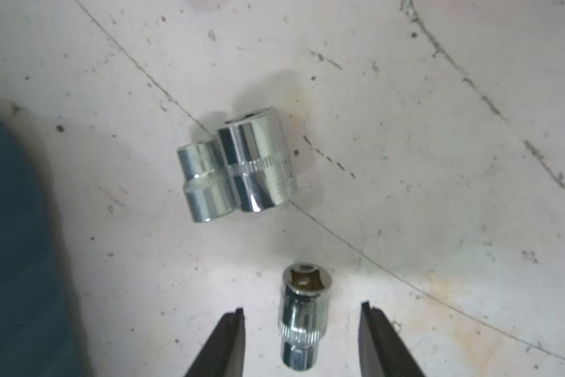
Operator: Judging by the image, how wide do you think the small socket seen at (298,322) is? In cm, please. Leave out the unit.
Robot: 1.5
Operator: For this image, determine the depth of the small socket seen at (298,322). In cm, please. Leave out the unit.
Robot: 10.7
